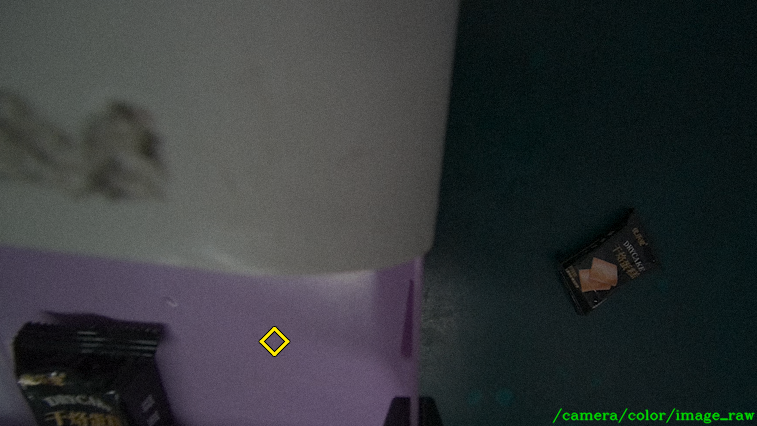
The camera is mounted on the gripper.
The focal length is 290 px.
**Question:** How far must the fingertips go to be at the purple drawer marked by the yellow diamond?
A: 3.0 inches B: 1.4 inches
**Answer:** A

